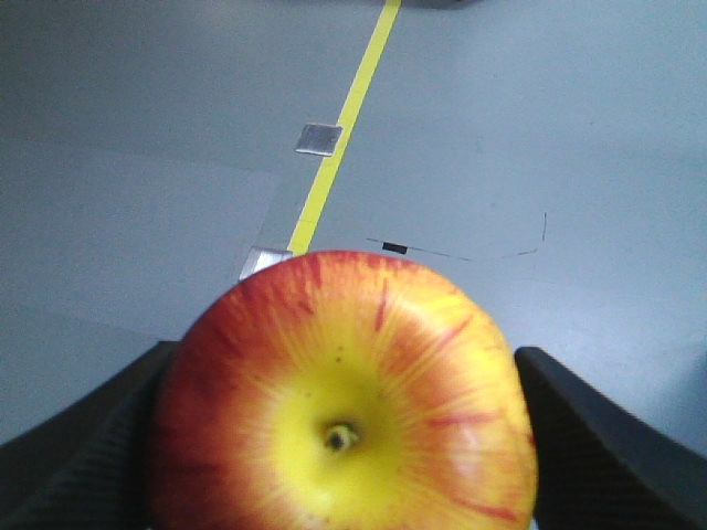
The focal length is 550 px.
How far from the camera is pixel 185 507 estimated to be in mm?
89

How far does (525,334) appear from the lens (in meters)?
1.182

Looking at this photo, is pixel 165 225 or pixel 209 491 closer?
pixel 209 491

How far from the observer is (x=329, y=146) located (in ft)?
5.113

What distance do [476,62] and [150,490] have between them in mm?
1707

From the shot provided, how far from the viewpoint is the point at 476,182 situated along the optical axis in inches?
55.56

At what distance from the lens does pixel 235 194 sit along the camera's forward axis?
1509mm

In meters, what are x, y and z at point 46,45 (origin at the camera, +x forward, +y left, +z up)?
(2.046, 1.131, 0.746)

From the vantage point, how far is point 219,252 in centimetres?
141.2

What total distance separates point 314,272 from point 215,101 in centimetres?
174.5

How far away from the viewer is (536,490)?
99mm

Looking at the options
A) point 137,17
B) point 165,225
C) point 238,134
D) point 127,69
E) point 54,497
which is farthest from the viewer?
point 137,17

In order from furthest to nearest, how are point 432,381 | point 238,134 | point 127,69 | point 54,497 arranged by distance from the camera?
point 127,69 > point 238,134 > point 432,381 > point 54,497

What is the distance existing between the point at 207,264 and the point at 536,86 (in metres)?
1.035

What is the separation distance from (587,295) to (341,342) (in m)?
1.229

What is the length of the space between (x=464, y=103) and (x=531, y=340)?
75.2cm

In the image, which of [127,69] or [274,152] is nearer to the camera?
[274,152]

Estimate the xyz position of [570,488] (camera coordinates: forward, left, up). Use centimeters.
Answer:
(9.3, -3.7, -4.1)

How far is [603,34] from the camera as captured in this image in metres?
1.617

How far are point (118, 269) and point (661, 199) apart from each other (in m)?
1.357

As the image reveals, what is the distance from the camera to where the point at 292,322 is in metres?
0.097

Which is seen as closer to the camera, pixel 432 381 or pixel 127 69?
pixel 432 381

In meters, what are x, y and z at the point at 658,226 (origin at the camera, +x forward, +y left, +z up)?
(1.266, -0.709, 0.044)
